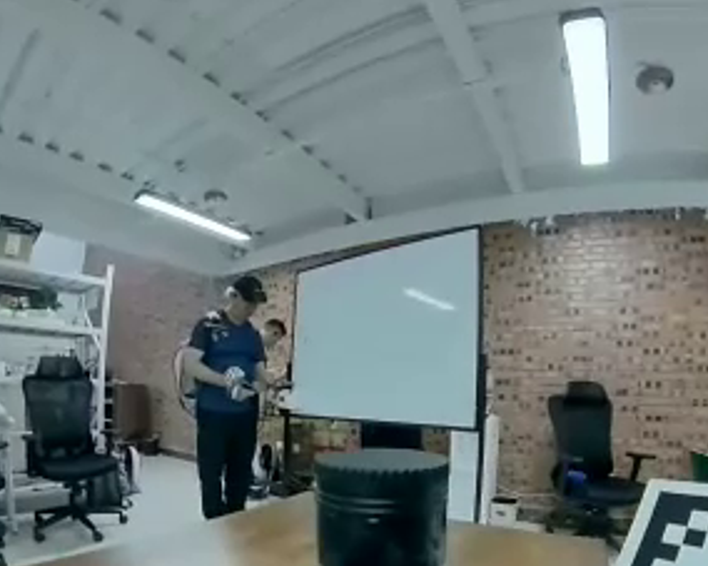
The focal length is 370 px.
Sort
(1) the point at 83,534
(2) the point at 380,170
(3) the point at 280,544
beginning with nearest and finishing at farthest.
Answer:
(3) the point at 280,544
(1) the point at 83,534
(2) the point at 380,170

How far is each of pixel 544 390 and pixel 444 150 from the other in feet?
6.910

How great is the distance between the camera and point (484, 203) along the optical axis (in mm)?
3382

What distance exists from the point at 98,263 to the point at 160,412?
380.8 centimetres

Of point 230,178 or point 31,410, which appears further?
point 230,178

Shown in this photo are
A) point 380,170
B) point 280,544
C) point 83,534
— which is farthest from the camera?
point 380,170

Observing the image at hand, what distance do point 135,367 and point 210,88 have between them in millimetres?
4844

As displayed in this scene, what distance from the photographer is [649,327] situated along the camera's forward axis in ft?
7.755

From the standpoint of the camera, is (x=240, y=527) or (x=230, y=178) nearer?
(x=240, y=527)

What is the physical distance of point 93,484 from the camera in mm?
2313

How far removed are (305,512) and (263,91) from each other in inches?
107.09

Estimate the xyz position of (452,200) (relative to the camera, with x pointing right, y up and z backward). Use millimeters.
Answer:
(911, 801, -3619)

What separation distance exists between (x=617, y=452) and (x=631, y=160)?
94.40 inches

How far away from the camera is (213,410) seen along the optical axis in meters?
1.996

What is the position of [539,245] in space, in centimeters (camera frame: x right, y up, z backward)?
(152.6, 37.3, -303.2)

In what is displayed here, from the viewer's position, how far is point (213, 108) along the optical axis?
2.525 metres

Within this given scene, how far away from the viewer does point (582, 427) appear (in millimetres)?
2131

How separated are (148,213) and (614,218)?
4495mm

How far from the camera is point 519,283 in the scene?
118.96 inches

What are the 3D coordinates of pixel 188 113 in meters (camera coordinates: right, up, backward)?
(-1.206, 1.301, -2.774)

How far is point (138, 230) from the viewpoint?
158.96 inches

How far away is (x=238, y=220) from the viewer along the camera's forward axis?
14.850ft

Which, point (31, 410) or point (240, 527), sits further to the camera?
point (31, 410)
